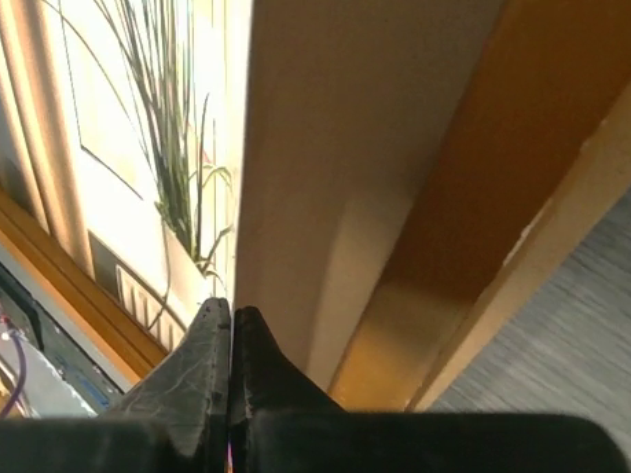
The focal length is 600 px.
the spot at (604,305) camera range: 5.1 in.
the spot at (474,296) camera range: 5.5 in.
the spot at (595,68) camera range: 3.9 in.
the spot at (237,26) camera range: 5.7 in.
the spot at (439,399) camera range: 7.3 in.
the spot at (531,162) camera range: 4.5 in.
